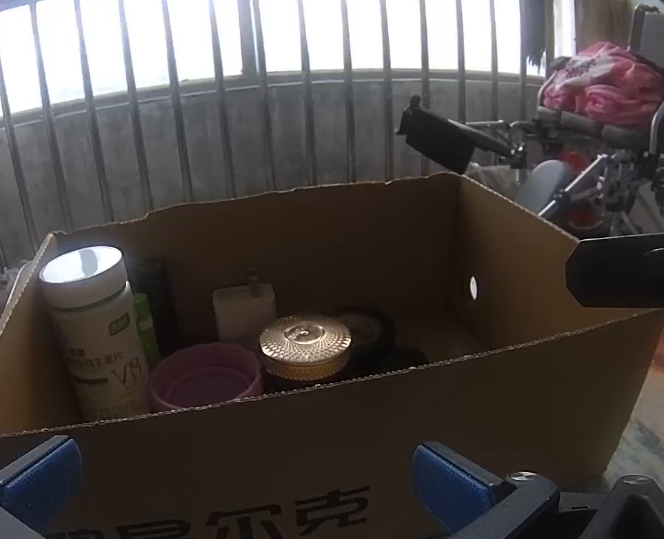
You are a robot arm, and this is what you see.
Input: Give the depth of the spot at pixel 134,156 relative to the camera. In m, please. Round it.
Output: approx. 1.6 m
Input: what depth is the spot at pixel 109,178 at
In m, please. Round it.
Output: approx. 1.6 m
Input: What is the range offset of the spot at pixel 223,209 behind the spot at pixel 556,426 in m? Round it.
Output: approx. 0.2 m
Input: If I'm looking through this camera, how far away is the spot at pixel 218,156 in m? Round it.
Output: approx. 1.7 m
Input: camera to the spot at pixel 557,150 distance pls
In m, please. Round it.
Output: approx. 1.4 m
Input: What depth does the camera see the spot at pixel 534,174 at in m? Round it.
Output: approx. 1.2 m
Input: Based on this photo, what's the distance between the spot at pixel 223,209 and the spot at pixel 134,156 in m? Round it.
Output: approx. 1.4 m
